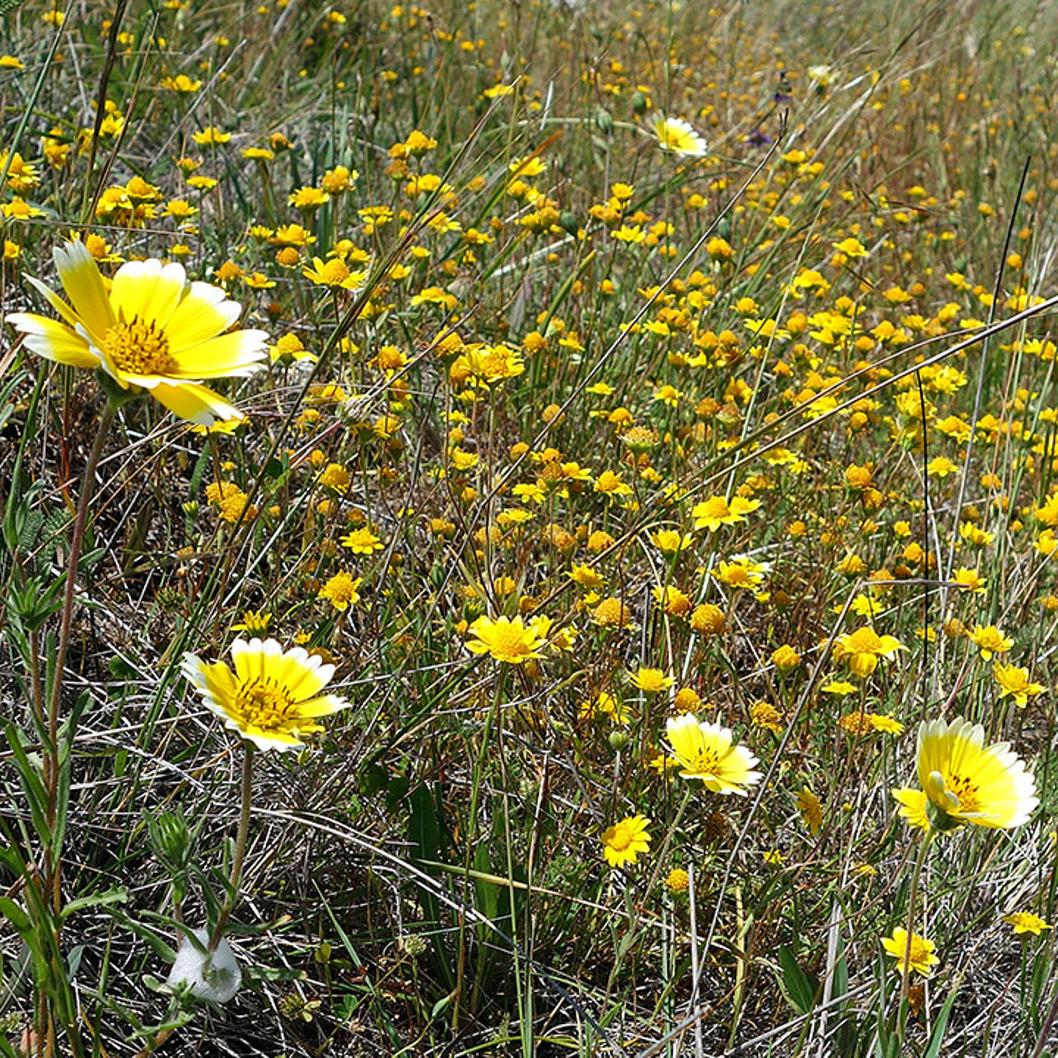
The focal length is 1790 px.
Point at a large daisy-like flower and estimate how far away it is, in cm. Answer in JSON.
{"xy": [146, 331], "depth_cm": 32.5}
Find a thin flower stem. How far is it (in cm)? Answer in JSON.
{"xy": [60, 653], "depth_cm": 30.8}
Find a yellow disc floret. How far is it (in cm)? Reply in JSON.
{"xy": [138, 348], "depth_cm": 31.9}
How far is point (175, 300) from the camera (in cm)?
33.8
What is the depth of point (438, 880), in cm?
40.8
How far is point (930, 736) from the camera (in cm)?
34.8
